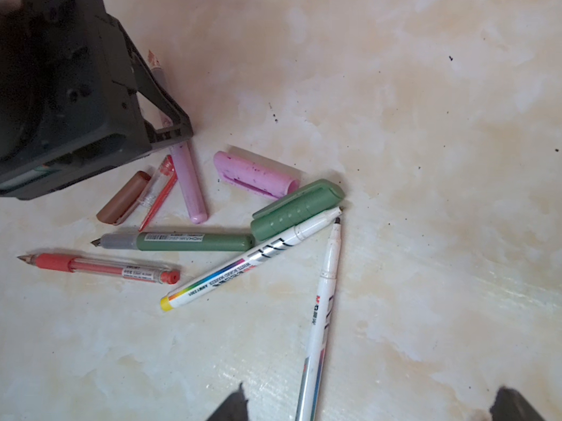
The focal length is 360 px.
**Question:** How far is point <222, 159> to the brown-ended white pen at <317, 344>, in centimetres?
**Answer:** 12.1 cm.

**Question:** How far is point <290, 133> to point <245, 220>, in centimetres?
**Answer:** 5.9 cm.

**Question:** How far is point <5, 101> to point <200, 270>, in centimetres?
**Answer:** 13.0 cm.

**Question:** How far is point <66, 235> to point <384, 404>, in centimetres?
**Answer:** 25.4 cm.

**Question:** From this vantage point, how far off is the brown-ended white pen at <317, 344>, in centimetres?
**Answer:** 20.2 cm.

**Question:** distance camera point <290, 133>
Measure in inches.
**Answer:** 9.2 in.

